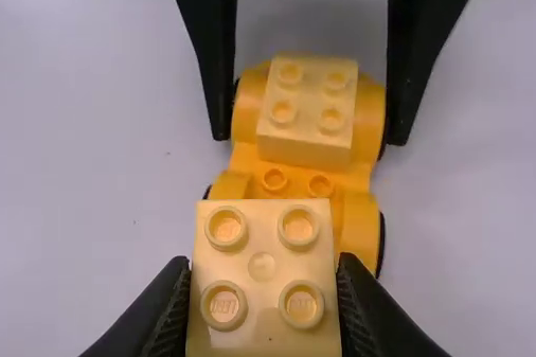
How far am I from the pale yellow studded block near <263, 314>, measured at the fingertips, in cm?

1.0cm

